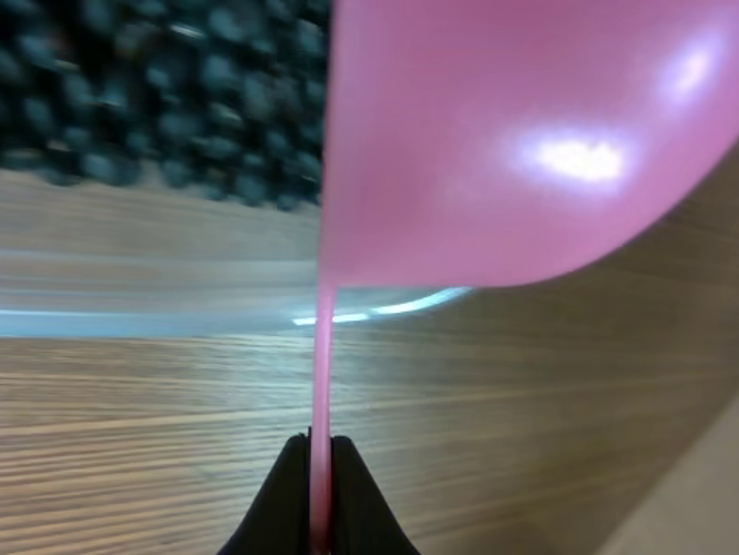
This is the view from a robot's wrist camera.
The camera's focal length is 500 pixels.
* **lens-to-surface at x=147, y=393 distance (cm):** 17.9
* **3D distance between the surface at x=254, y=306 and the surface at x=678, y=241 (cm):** 22.4
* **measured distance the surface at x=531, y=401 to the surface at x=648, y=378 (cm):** 10.4
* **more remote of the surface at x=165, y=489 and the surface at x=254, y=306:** surface at x=165, y=489
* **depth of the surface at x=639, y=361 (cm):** 33.0
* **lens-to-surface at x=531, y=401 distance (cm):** 30.2
